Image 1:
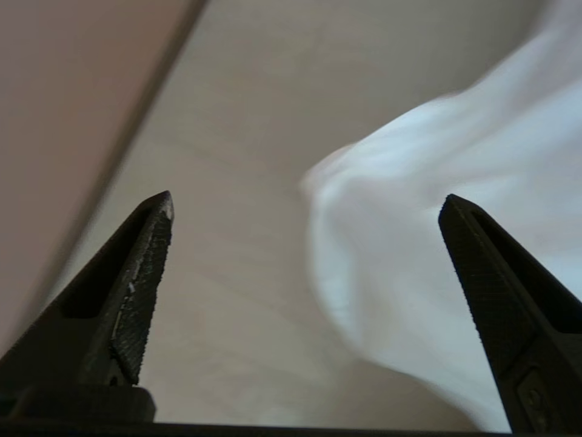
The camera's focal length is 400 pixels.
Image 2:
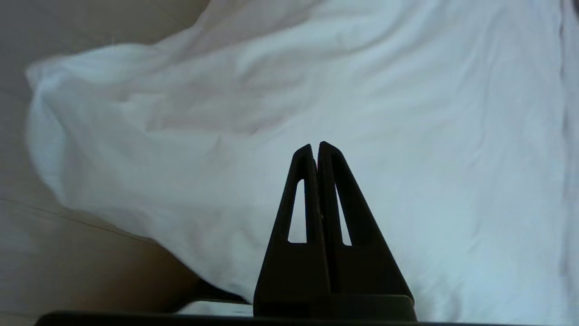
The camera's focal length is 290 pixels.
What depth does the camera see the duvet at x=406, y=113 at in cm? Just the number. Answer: 41.9
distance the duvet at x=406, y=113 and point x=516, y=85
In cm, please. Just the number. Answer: 60.5
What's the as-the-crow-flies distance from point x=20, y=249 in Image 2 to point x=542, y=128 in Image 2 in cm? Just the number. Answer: 148.1
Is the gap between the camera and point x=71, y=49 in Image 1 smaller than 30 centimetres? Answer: no
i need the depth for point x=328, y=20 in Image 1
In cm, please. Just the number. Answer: 79.8
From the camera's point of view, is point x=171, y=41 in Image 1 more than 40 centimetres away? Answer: yes
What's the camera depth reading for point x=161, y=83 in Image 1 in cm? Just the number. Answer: 81.0
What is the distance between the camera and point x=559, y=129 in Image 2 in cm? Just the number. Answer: 116.2
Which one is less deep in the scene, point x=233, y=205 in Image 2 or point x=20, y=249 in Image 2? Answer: point x=233, y=205 in Image 2
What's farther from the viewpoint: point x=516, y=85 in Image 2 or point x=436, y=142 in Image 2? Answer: point x=516, y=85 in Image 2
